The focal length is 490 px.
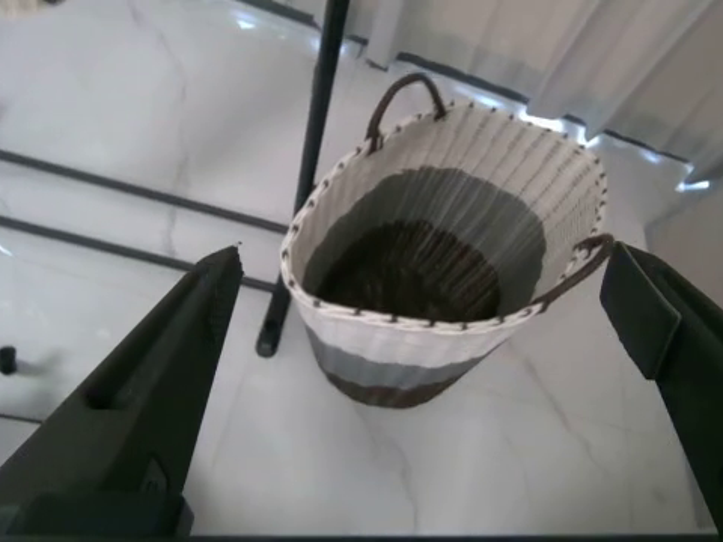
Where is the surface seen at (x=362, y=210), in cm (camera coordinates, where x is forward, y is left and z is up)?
(81.8, -0.2, 10.2)

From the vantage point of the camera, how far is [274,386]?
91.9 cm

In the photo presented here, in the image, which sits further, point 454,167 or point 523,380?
point 523,380

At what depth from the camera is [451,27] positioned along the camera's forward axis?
1.327 metres

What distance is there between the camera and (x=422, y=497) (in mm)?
880

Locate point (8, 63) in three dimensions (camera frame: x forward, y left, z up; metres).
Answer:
(1.128, 0.794, 0.467)

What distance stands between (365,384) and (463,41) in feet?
3.412

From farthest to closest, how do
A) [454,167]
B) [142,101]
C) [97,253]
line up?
1. [142,101]
2. [97,253]
3. [454,167]

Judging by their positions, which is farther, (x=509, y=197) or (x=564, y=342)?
(x=564, y=342)

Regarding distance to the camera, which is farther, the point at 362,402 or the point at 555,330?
the point at 555,330

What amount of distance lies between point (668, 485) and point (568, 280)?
0.743 meters

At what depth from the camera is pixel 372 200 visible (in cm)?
82.6

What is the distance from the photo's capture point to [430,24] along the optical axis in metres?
1.332

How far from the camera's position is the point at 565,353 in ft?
3.529

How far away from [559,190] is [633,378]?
549 mm

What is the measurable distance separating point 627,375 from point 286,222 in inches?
33.28

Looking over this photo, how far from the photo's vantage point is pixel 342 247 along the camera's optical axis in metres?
0.867

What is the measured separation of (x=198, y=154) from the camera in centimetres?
112.4

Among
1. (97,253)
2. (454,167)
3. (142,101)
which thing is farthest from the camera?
(142,101)

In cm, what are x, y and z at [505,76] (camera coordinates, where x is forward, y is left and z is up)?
(140.2, -42.0, 57.0)

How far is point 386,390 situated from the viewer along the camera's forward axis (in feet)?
2.578

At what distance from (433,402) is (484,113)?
21.75 inches

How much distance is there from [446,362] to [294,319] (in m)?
0.423
